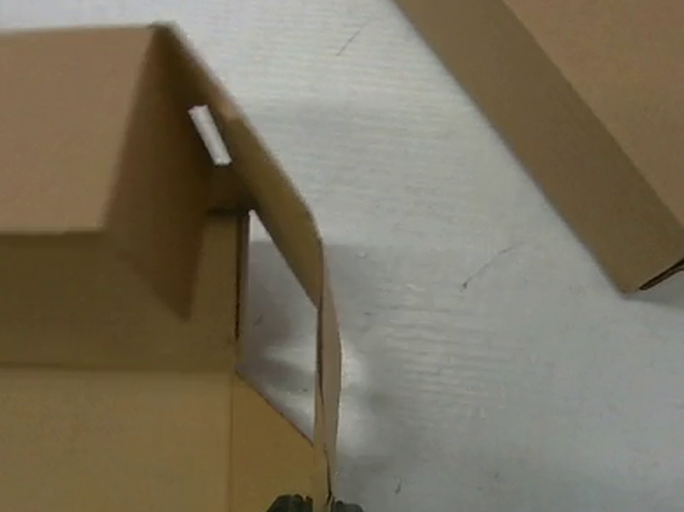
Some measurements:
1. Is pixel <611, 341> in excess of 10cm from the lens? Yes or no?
yes
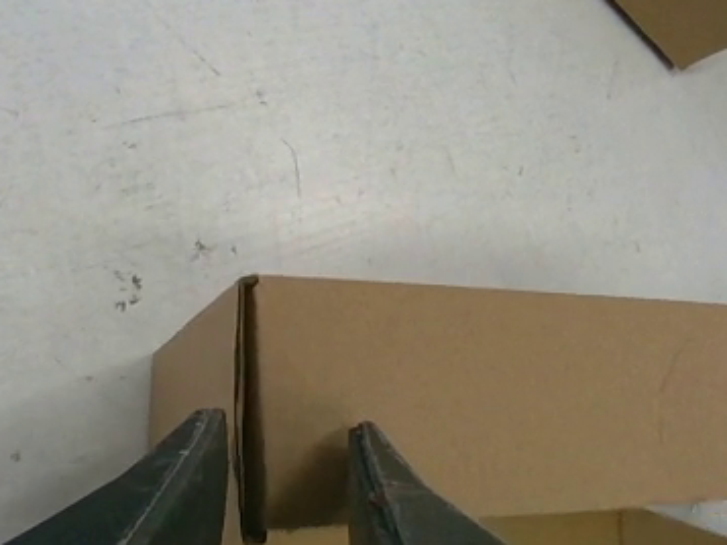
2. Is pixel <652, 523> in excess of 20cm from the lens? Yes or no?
yes
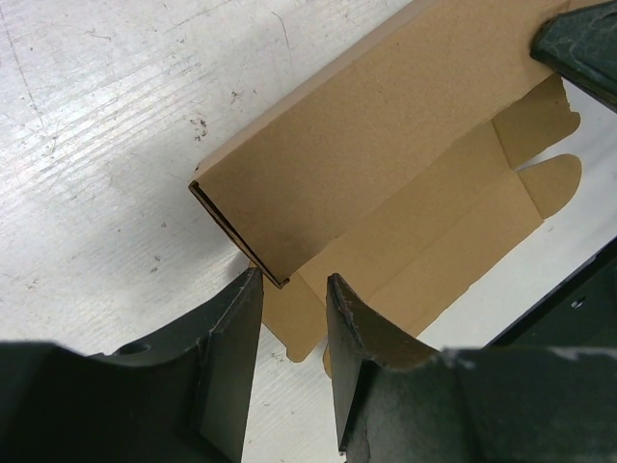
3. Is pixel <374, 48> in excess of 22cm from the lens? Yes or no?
no
